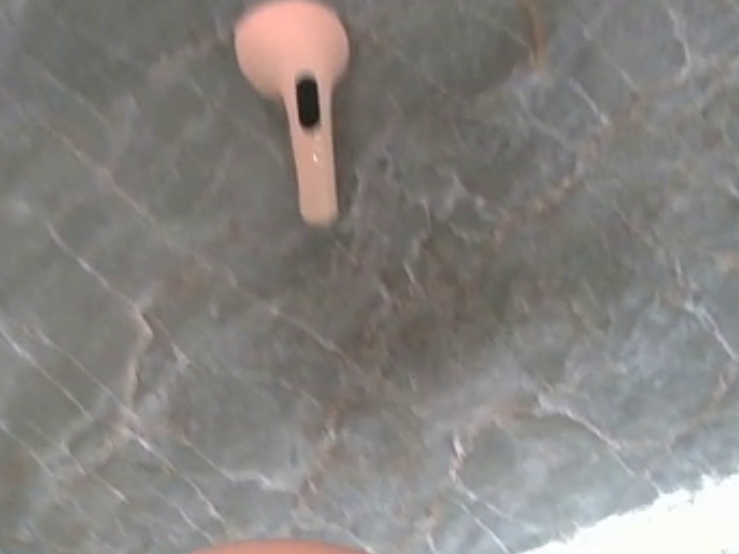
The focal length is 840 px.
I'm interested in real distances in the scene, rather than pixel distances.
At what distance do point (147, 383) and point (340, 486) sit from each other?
0.039 metres

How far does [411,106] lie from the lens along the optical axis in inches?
5.18

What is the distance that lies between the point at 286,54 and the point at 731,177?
0.219 feet

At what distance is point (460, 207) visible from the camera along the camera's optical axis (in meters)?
0.134

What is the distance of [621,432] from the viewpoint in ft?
0.451

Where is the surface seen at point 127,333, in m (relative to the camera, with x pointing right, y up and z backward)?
(-0.043, -0.010, -0.145)

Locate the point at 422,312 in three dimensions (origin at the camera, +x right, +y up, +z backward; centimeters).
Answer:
(0.8, -0.6, -13.8)

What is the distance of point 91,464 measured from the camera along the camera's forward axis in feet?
0.497

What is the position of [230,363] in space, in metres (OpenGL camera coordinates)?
(-0.024, -0.015, -0.144)

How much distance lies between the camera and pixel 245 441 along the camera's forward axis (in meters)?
0.146

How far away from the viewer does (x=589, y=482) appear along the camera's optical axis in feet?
0.459

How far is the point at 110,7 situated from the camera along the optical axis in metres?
0.134

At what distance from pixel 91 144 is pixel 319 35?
45 mm

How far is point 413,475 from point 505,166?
5.4cm

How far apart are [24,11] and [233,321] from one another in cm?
6.1

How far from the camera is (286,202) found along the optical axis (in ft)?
0.449

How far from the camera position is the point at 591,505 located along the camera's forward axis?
141 mm

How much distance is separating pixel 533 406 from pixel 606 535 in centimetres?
2.6

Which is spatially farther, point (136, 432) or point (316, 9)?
point (136, 432)
